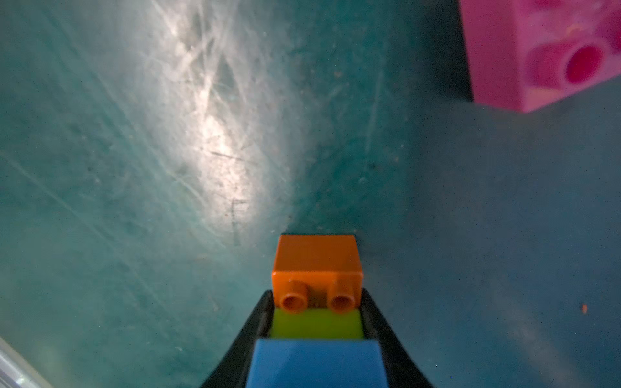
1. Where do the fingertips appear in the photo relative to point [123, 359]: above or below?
above
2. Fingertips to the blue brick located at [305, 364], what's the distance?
3.9 centimetres
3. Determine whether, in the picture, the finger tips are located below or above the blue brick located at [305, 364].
above
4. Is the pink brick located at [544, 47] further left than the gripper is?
no
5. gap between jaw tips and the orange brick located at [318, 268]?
3.1 centimetres
